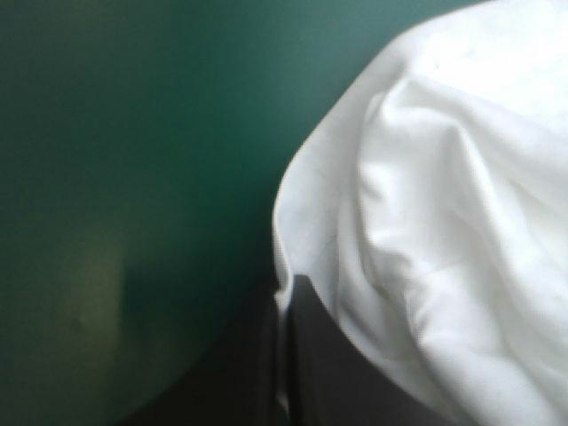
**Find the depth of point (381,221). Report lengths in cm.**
11.5 cm

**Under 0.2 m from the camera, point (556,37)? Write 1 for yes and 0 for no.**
1

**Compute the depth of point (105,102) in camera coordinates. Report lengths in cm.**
12.2 cm

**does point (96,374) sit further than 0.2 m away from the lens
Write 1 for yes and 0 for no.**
0

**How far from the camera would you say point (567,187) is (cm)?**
10.9 cm

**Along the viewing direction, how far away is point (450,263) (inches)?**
4.5 in

